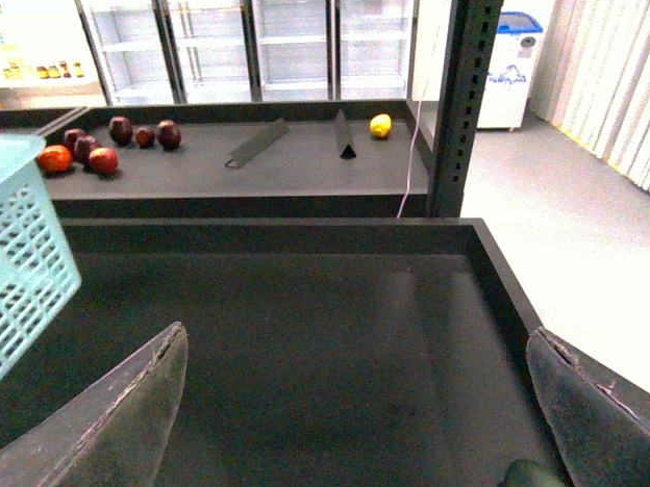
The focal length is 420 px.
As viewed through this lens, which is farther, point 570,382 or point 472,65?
point 472,65

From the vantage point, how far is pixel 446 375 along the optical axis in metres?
0.58

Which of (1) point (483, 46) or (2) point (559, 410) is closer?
(2) point (559, 410)

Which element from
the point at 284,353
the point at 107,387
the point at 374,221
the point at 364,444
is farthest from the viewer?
the point at 374,221

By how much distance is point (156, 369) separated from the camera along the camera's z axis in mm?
81

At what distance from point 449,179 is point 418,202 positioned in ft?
0.37

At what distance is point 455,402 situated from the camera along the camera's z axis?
1.782ft

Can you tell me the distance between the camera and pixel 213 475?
1.523 ft

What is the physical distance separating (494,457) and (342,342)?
0.824 feet

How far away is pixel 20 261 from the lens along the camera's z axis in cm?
42.6

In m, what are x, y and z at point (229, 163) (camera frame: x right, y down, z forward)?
(-0.275, -0.230, 1.195)

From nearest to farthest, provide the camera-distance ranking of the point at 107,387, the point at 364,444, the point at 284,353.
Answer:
the point at 107,387, the point at 364,444, the point at 284,353

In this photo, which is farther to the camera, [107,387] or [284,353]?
[284,353]

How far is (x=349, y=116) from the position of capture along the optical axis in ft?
4.95

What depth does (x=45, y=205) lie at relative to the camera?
44.7 cm

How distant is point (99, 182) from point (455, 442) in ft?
3.56

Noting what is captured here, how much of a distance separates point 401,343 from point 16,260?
1.641ft

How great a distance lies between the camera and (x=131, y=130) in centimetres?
139.7

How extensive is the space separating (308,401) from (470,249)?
0.44 meters

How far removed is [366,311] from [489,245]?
0.831ft

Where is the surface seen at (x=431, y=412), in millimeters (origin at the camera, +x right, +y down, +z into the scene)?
(137, 218, 530)

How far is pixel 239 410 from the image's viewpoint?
53.5cm

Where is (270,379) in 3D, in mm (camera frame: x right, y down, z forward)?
(-76, 190, 576)
